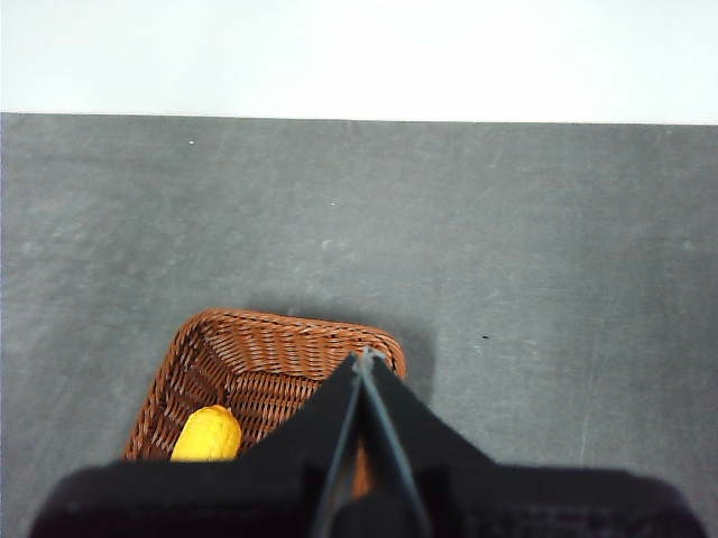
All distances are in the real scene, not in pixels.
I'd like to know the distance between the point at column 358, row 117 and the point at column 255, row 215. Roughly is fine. Approximately 185 millimetres
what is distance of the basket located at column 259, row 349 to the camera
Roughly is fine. Approximately 434 millimetres
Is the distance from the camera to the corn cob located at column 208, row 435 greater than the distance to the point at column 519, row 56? No
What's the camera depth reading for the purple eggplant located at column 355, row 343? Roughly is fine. Not in the image
